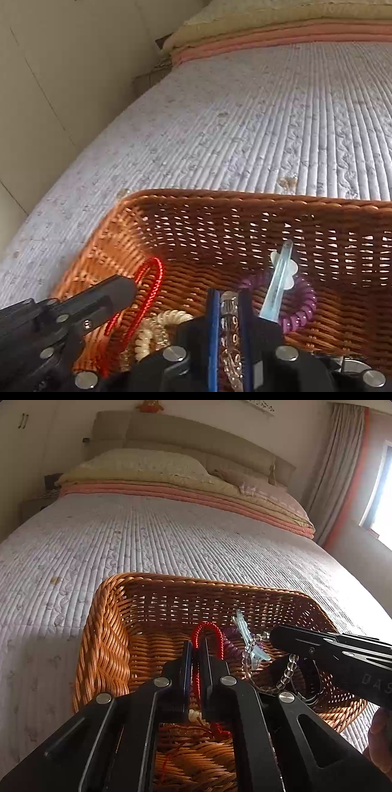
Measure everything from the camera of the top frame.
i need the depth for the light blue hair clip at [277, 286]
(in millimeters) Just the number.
162

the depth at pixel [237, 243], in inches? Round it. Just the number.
8

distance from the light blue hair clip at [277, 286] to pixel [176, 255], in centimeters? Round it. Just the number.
11

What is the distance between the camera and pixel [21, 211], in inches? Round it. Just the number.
41

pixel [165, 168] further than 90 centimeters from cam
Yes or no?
no

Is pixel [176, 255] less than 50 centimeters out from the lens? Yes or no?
yes

